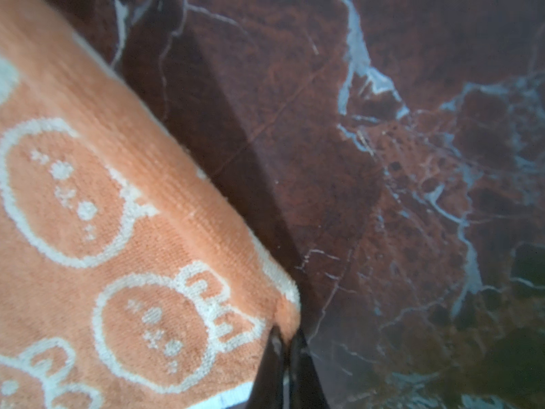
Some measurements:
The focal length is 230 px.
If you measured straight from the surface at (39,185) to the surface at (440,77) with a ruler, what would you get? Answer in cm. 14.2 centimetres.
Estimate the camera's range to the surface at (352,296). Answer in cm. 9.2 centimetres.
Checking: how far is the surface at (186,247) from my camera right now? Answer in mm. 87 millimetres.
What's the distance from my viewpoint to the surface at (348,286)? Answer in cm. 9.1 centimetres.
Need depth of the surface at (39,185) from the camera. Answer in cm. 8.5 centimetres.
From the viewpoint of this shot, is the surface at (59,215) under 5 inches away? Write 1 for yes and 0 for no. 1
